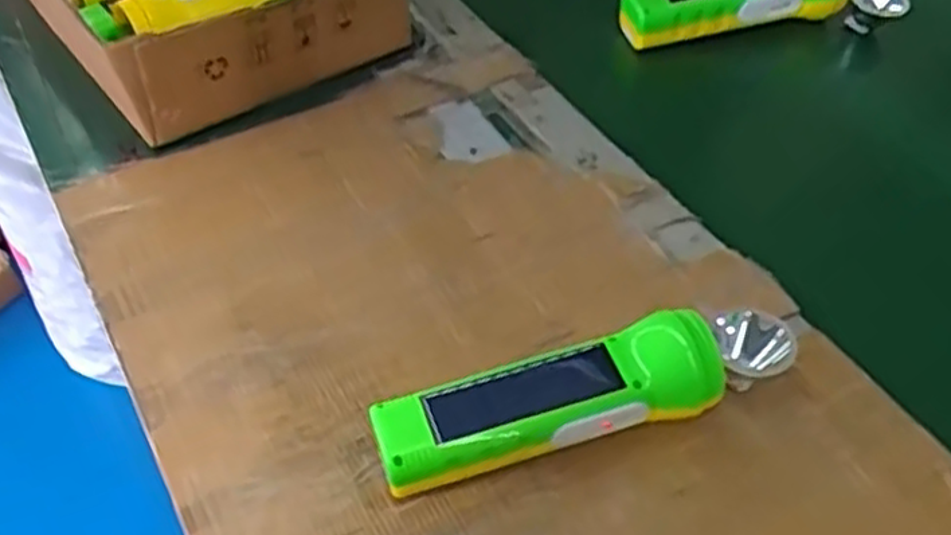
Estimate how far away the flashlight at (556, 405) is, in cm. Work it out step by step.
Edge pixels: (378, 448), (792, 331)
Real span ~ 20.7 cm
Span in pixels = sqrt((792 - 378)**2 + (448 - 331)**2) = 430 px
Focal length ~ 880 px
Depth = focal length * real span / span in pixels = 880 * 20.7 / 430 = 42.4 cm
